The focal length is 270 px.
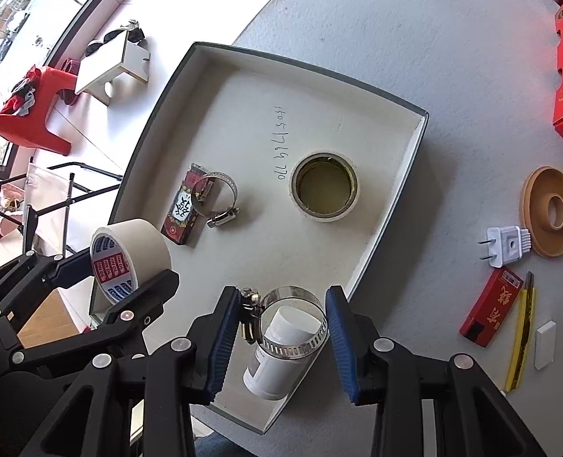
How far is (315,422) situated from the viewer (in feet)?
0.676

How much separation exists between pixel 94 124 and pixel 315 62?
1.151 m

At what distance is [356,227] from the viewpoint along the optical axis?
194mm

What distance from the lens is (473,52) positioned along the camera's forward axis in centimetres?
17.0

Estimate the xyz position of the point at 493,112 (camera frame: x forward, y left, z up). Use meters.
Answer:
(0.170, -0.189, 0.103)

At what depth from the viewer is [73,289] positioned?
37.24 inches

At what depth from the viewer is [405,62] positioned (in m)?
0.187

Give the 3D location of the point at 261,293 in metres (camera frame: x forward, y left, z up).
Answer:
(0.209, 0.016, -0.051)

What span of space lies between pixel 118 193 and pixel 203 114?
10.2 centimetres

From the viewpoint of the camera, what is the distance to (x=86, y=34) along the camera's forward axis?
914mm

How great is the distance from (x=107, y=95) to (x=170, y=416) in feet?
4.115

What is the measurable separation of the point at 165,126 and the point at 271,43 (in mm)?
126

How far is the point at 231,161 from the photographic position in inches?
8.34

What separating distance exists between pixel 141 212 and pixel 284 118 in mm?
156

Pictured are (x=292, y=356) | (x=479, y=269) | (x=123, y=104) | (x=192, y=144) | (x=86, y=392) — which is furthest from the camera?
(x=123, y=104)

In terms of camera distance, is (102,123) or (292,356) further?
(102,123)

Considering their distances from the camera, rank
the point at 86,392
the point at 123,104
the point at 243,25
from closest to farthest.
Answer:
the point at 86,392 < the point at 243,25 < the point at 123,104

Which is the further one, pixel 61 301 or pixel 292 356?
pixel 61 301

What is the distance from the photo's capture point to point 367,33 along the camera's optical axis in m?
0.193

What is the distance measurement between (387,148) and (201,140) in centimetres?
15.3

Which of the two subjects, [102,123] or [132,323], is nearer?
[132,323]

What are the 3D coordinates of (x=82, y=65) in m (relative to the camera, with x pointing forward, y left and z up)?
(0.726, 0.812, 0.658)

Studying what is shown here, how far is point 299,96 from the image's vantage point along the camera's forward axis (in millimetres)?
200
